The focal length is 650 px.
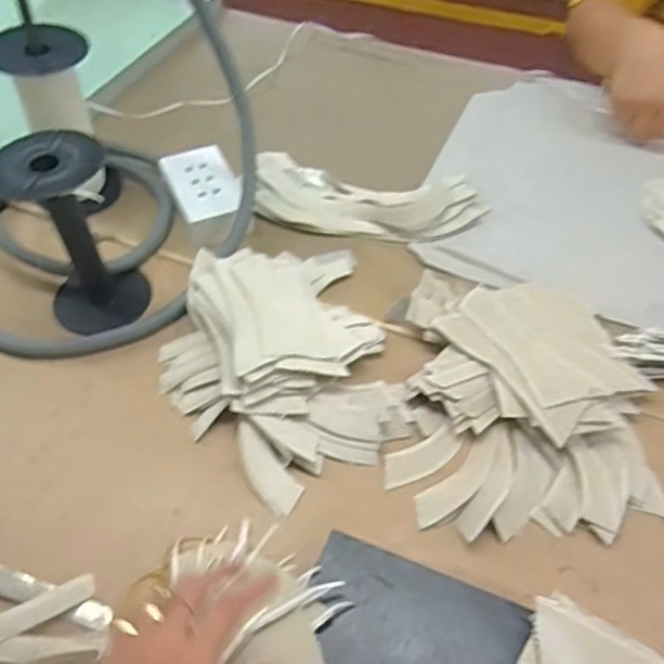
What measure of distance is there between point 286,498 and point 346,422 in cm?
8.2

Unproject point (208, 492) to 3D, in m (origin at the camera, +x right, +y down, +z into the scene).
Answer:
(-0.100, 0.131, 0.523)

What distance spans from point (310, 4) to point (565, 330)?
1.911 metres

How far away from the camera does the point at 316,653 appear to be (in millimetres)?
413

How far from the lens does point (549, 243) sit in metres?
0.728

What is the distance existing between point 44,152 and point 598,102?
2.180 feet

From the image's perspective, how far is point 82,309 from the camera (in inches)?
25.35

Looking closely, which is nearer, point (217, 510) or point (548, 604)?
point (548, 604)

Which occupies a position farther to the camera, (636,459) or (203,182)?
(203,182)

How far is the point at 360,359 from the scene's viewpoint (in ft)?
1.959

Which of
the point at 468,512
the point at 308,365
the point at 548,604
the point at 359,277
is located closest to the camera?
the point at 548,604

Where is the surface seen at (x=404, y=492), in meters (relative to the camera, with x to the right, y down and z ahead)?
(0.059, 0.131, 0.523)

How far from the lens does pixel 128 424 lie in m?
0.567

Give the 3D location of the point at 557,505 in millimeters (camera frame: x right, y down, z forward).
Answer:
(177, 137, 507)

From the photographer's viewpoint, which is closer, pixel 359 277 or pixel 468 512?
pixel 468 512

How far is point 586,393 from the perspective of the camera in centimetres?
53.9

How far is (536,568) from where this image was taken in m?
0.482

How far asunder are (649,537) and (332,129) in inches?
24.18

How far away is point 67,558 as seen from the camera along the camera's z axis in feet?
1.611

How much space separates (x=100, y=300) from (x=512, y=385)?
39.9 cm

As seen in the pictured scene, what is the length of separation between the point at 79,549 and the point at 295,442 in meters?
0.187

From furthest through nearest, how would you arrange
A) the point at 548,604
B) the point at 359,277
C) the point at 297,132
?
the point at 297,132
the point at 359,277
the point at 548,604

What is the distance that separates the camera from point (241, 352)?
55.3 centimetres
